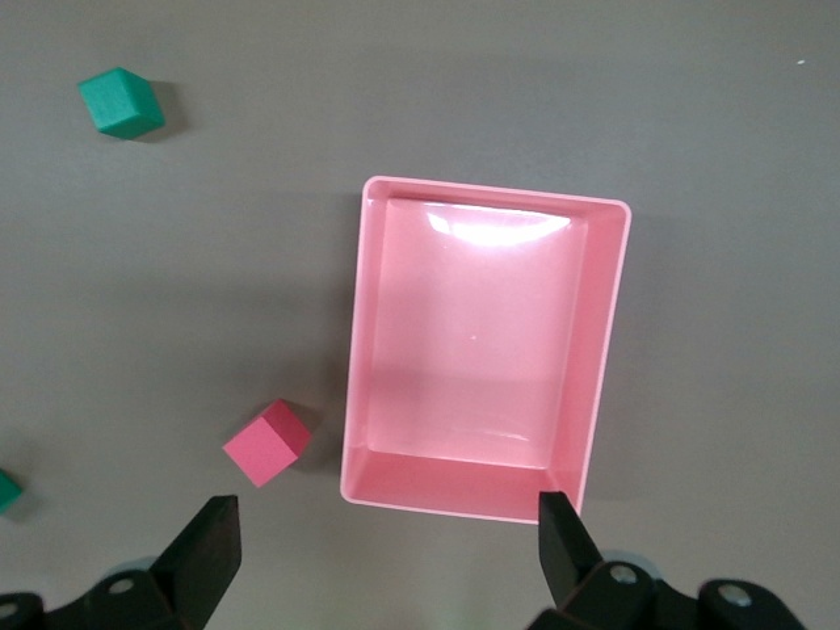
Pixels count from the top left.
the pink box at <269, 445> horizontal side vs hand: Left.
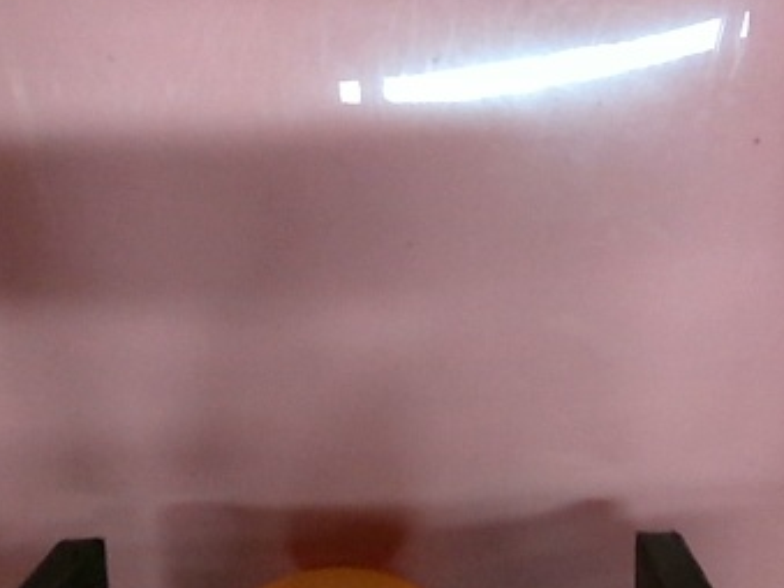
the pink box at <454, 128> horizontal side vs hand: Right.
